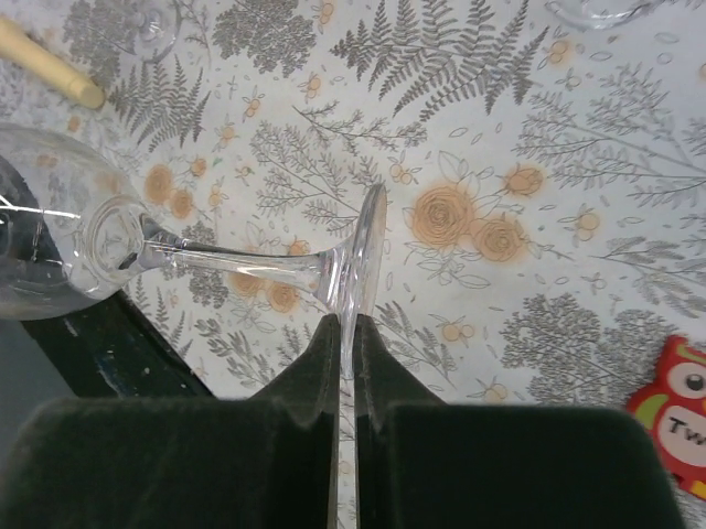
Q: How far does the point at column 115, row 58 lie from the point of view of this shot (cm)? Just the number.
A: 46.8
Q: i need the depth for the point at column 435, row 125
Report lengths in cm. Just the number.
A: 29.7
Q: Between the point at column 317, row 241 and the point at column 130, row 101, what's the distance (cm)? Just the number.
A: 28.3
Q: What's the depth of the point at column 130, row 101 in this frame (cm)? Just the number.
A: 45.3
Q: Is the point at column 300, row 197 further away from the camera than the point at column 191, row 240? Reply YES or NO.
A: NO
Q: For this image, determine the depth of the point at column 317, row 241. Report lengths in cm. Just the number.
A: 33.7
